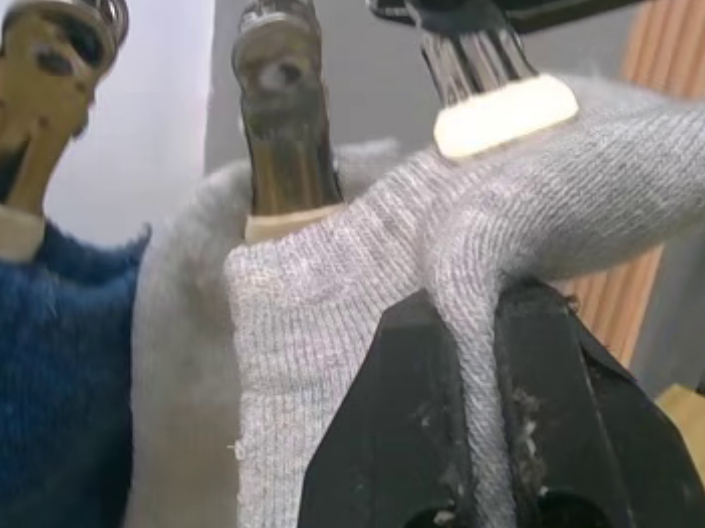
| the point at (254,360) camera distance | 4.5 in. |
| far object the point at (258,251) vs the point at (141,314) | The point at (141,314). |
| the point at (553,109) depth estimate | 4.6 in. |
